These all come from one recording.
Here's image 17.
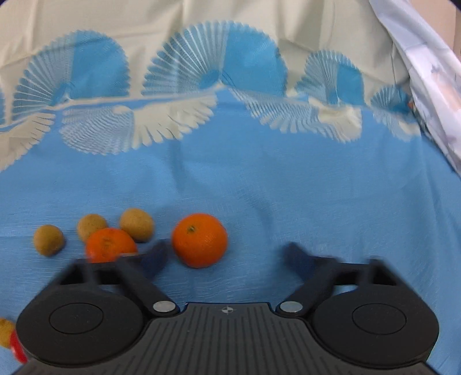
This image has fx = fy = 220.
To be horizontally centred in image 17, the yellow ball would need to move right.
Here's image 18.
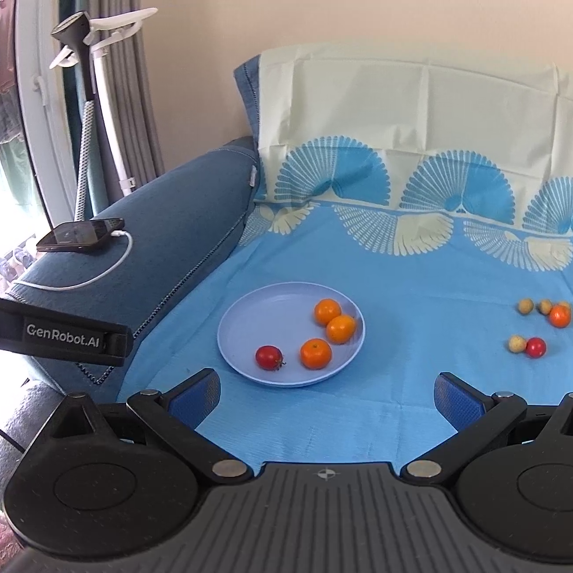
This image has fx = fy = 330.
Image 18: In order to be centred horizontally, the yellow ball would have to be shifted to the left.
